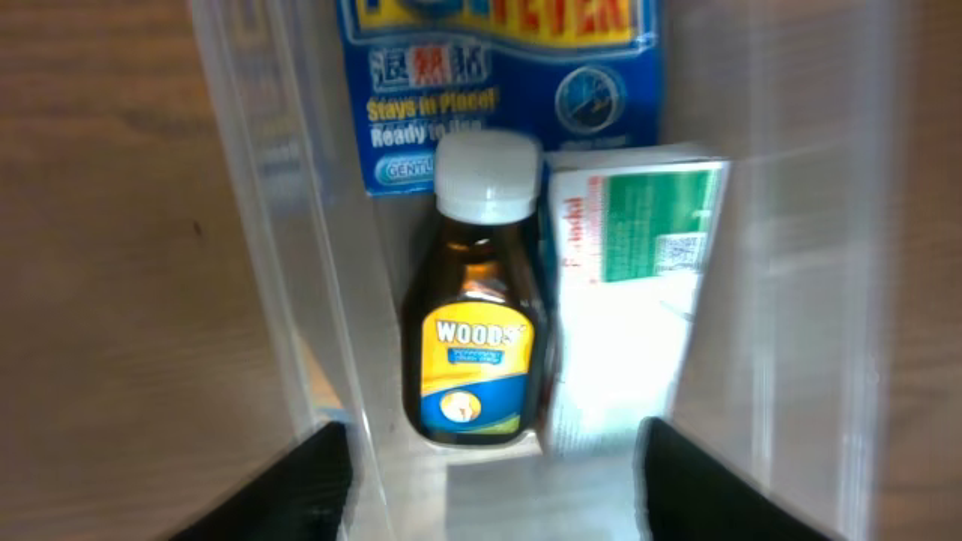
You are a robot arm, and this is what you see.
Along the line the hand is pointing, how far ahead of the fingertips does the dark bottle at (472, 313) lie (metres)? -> 0.06 metres
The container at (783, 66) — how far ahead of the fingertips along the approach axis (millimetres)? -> 142 millimetres
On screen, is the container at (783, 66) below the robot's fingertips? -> no
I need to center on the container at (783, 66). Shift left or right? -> right
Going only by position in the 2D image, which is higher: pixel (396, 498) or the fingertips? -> the fingertips
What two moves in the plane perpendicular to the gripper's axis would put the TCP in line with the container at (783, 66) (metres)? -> right by 0.12 metres; up by 0.06 metres
